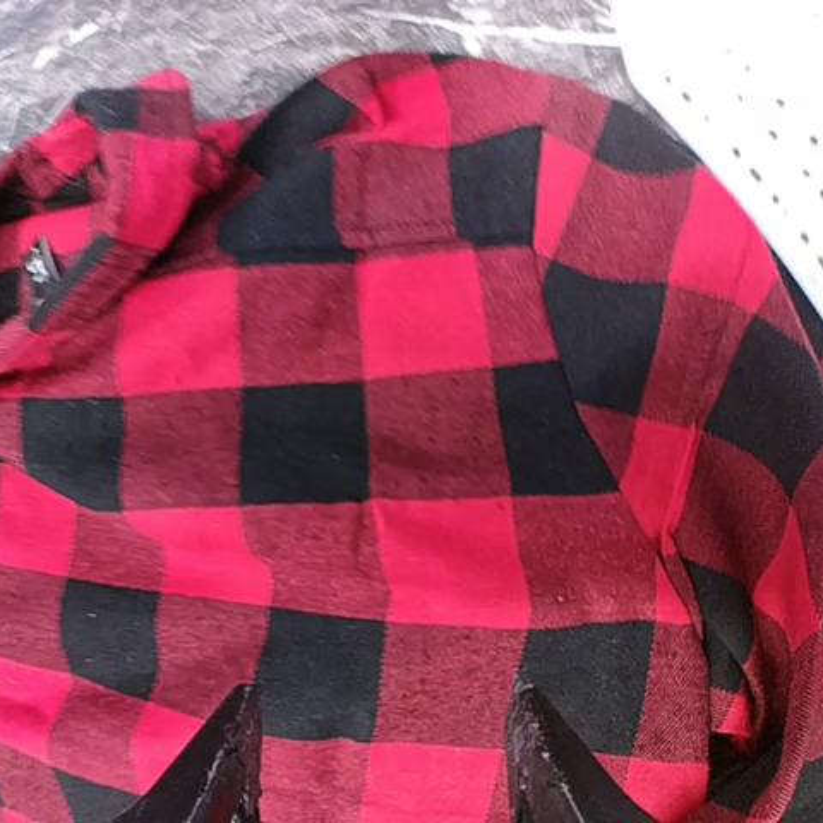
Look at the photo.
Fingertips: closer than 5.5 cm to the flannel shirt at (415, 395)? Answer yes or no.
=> No
